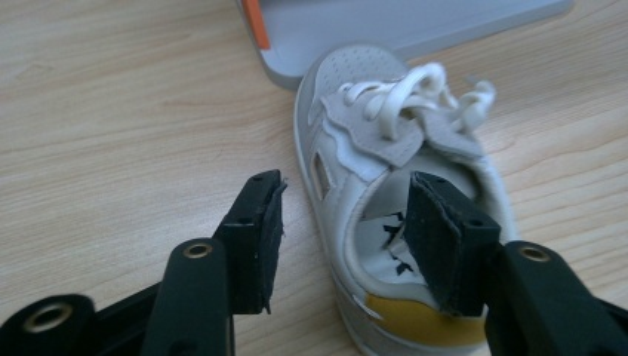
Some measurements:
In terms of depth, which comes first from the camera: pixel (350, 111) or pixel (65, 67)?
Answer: Pixel (350, 111)
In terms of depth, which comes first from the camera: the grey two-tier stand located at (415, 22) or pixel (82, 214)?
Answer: Pixel (82, 214)
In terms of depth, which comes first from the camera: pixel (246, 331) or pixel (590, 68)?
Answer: Pixel (246, 331)
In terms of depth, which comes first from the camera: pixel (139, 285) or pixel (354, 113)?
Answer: Pixel (354, 113)
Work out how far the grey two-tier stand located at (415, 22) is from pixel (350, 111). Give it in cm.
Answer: 13.9 cm
